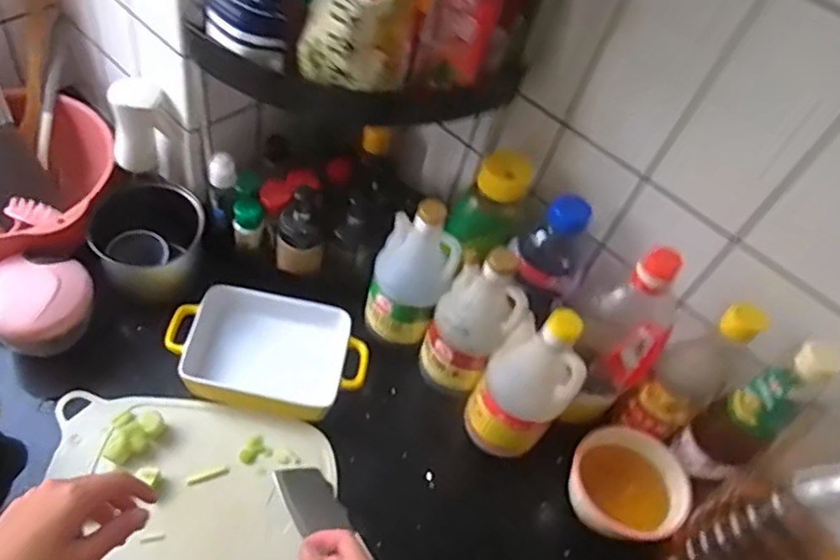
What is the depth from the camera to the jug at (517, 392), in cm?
68.0
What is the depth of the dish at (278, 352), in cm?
80.5
